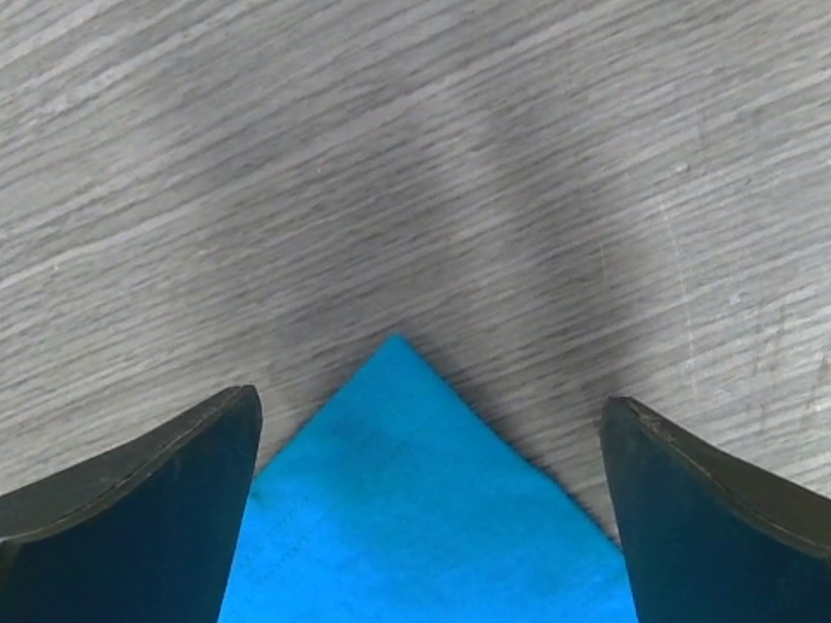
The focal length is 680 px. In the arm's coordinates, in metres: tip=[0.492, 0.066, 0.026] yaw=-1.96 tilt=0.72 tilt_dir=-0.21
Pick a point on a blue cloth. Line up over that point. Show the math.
Blue cloth: pixel (423, 596)
Spot straight below the gripper: (430, 406)
Error right in the image ≈ -0.002 m
Error up in the image ≈ -0.050 m
Image right, in the arm's axes = (cos(yaw), sin(yaw)) = (cos(-1.96), sin(-1.96)) = (-0.379, -0.925)
Image up, in the arm's axes = (-sin(yaw), cos(yaw)) = (0.925, -0.379)
Move = error right × image right + error up × image up = -0.002 × (-0.379, -0.925) + (-0.050) × (0.925, -0.379) = (-0.045, 0.021) m
Goal = tip + move = (0.492, 0.066) + (-0.045, 0.021) = (0.447, 0.087) m
Length of the move = √((-0.045)² + 0.021²) = 0.050 m
Already lined up (within 0.02 m)? 0.050 ≥ 0.02, so no
